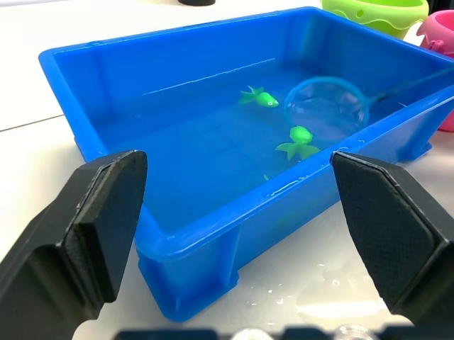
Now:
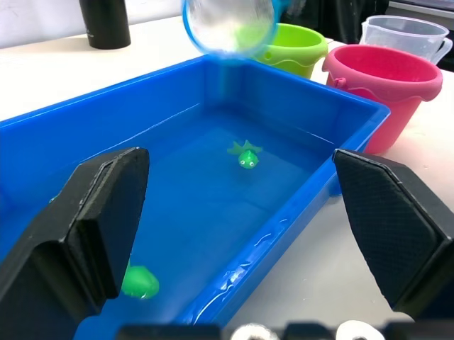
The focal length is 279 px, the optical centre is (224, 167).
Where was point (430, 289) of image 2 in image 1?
on the gripper
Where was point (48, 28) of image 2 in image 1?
out of view
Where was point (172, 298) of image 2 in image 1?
hidden
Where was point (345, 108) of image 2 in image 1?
[435, 73]
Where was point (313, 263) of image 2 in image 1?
hidden
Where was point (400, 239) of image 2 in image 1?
on the gripper
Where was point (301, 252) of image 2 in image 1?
hidden
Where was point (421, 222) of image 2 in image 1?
on the gripper
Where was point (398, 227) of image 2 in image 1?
on the gripper
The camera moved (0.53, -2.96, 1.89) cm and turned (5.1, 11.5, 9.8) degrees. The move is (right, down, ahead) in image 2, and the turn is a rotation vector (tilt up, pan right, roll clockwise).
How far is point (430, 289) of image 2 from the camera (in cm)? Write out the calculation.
Match in image 1: it moves with the camera, so can't triangulate
Depth by eye ≈ 6.0 cm
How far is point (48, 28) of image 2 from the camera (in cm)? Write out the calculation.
Match in image 1: out of view, so can't triangulate
Depth by eye ≈ 53.4 cm
